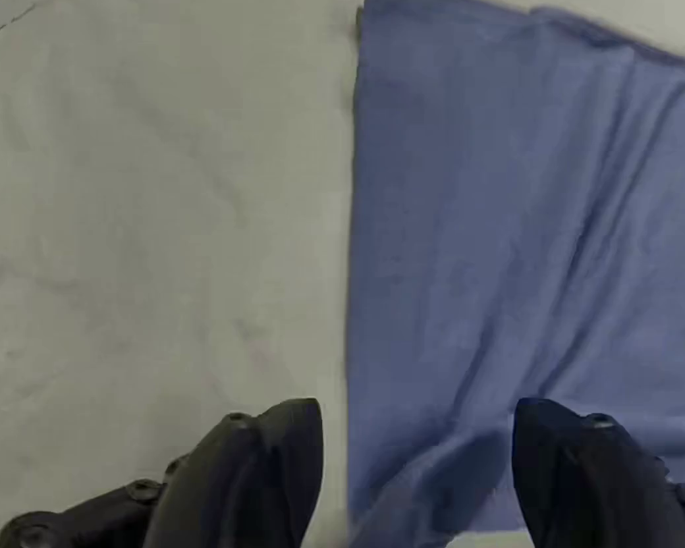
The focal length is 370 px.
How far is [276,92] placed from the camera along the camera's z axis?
8.78 inches

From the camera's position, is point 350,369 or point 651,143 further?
point 651,143

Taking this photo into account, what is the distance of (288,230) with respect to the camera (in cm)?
18.3

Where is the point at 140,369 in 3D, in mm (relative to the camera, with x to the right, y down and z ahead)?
(-93, 44, 155)

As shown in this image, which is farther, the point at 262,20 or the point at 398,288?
the point at 262,20

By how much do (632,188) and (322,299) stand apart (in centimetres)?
21.7

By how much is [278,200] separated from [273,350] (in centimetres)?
7.6

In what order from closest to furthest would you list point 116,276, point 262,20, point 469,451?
point 469,451 < point 116,276 < point 262,20

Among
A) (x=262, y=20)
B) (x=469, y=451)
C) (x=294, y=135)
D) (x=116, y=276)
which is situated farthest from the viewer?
(x=262, y=20)

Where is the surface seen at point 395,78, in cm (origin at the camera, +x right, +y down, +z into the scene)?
(3.3, -13.4, 23.1)

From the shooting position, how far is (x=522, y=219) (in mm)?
188

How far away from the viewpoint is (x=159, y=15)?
27.3cm

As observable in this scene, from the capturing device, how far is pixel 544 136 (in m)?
0.214

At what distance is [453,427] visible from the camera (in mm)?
152

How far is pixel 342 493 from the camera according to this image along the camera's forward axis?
143mm

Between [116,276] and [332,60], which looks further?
[332,60]

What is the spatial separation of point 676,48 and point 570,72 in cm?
28.5

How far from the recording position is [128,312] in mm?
165

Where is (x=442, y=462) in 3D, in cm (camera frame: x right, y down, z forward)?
(3.9, 8.1, 14.3)

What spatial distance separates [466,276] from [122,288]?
0.171m

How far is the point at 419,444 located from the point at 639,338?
135 millimetres

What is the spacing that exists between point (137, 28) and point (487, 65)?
0.311 meters

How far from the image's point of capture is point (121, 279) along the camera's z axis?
171 millimetres
